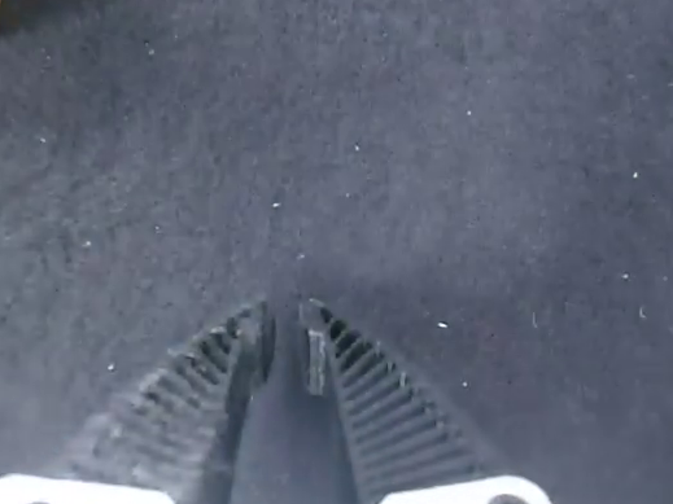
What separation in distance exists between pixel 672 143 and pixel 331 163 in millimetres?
90

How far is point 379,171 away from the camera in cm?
14.6

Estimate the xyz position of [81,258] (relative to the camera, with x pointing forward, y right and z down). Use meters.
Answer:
(0.137, -0.060, 0.001)

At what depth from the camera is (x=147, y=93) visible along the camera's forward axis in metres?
0.15

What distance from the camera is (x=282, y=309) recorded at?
0.458 feet

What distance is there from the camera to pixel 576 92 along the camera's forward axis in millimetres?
155

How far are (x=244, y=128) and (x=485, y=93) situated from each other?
6.3 centimetres

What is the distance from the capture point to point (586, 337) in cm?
14.9

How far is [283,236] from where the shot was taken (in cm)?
14.2

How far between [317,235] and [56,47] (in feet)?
0.26

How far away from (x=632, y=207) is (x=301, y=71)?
9.2 cm

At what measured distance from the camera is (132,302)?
0.448 feet

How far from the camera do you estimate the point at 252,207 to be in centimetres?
14.2

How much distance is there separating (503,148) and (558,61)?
0.090 feet

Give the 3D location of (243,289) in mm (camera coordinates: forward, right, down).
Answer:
(139, -22, 9)

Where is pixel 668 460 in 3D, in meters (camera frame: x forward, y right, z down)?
(0.148, 0.081, 0.051)

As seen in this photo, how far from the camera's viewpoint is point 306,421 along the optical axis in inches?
5.36

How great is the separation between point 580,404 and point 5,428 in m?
0.13
